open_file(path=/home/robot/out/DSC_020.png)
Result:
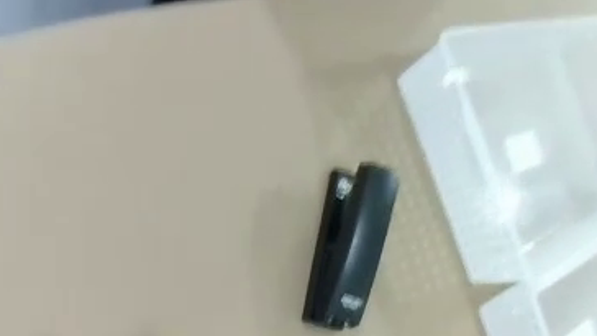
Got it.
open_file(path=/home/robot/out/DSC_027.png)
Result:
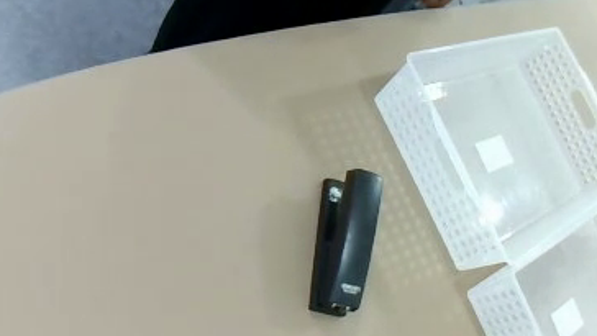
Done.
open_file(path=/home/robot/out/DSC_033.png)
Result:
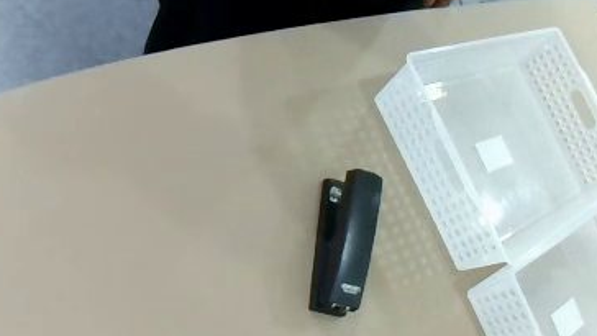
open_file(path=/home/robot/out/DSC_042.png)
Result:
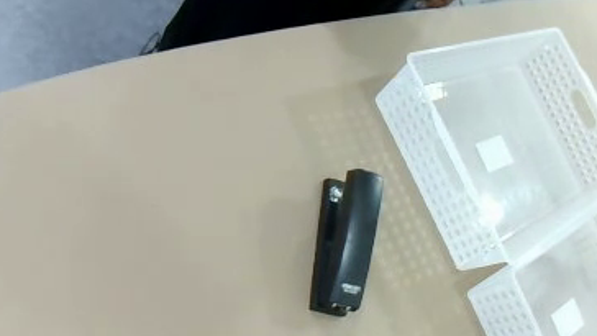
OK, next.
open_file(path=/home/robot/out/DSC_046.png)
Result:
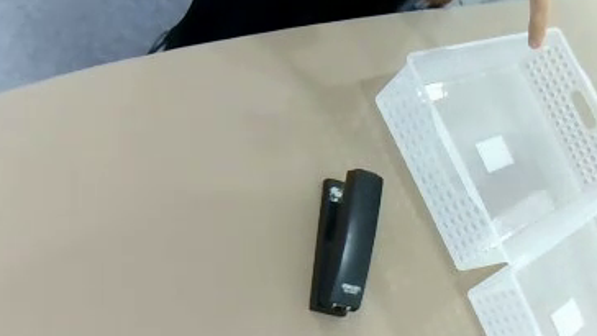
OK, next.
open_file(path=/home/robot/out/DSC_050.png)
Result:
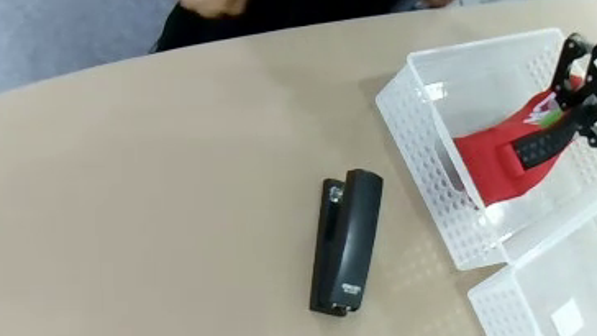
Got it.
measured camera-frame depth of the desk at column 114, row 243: 40.9 cm
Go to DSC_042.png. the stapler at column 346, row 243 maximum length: 11.7 cm
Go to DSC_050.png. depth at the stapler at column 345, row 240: 46.2 cm
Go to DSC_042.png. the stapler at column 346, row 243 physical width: 4.7 cm
